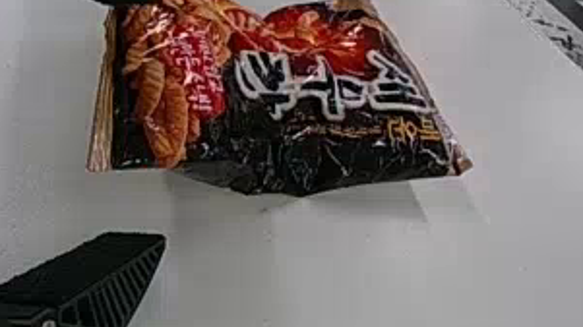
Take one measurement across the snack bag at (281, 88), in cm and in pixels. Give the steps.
Physical size: about 18.0 cm
Opposite edges: (103, 65), (435, 109)
Apparent size = sqrt((435 - 103)^2 + (109 - 65)^2) = 335 px
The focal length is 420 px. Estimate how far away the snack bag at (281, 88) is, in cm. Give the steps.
Depth = focal length * physical size / apparent size = 420 * 18.0 / 335 = 22.6 cm
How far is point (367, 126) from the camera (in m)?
0.23
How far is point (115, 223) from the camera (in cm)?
19.7
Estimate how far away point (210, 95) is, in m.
0.19
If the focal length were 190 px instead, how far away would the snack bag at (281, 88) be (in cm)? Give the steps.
Depth = focal length * physical size / apparent size = 190 * 18.0 / 335 = 10.2 cm
